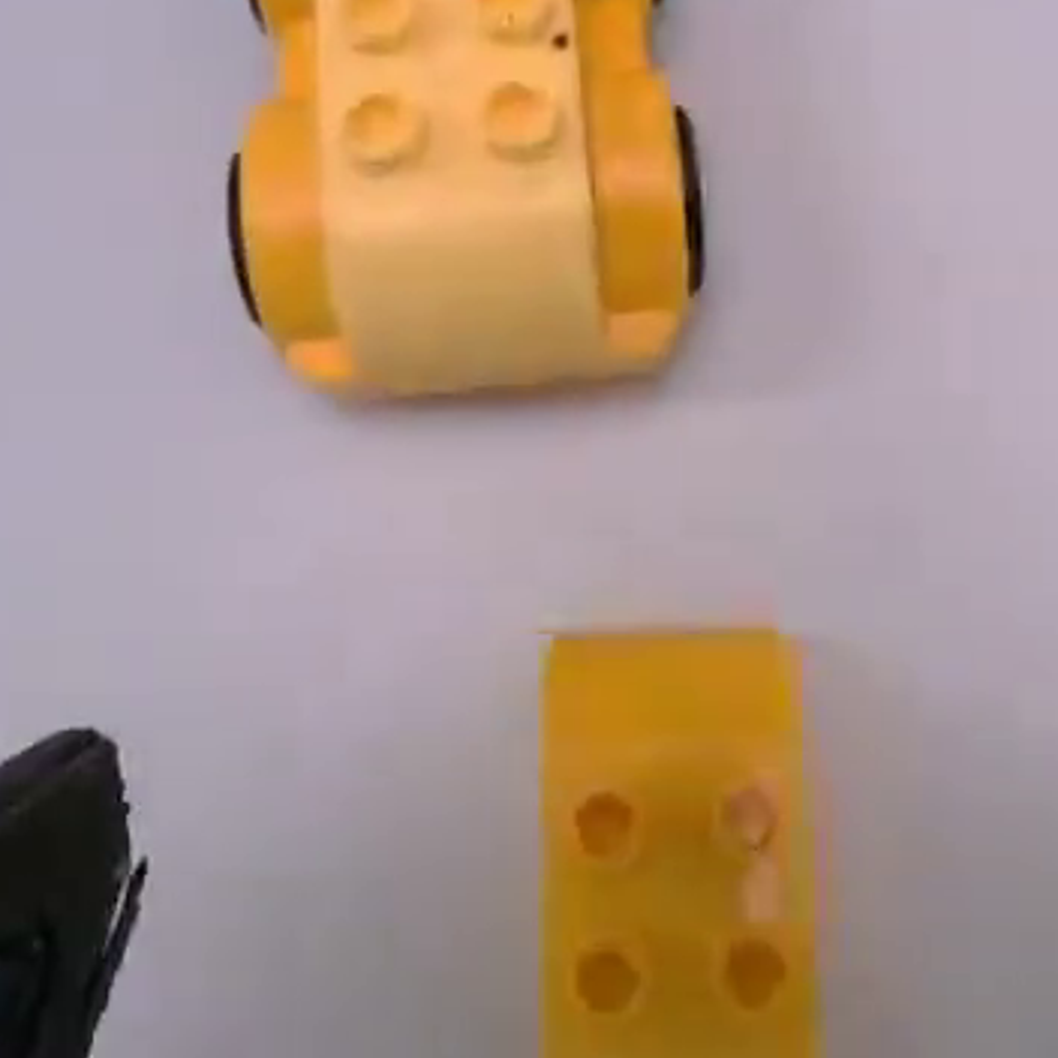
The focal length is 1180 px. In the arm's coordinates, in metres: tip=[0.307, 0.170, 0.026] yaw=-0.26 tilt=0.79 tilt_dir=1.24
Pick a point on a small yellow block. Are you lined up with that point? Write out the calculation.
Small yellow block: at (677, 722)
Spot straight below the gripper: (672, 786)
Error right in the image ≈ 0.000 m
Error up in the image ≈ 0.006 m
Image right, in the arm's axes = (cos(yaw), sin(yaw)) = (cos(-0.26), sin(-0.26)) = (0.966, -0.257)
Image up, in the arm's axes = (-sin(yaw), cos(yaw)) = (0.257, 0.966)
Move = error right × image right + error up × image up = 0.000 × (0.966, -0.257) + 0.006 × (0.257, 0.966) = (0.002, 0.006) m
Goal = tip + move = (0.307, 0.170) + (0.002, 0.006) = (0.309, 0.176) m
Distance to move = √(0.002² + 0.006²) = 0.006 m
Lined up (within 0.02 m)? 0.006 < 0.02, so yes
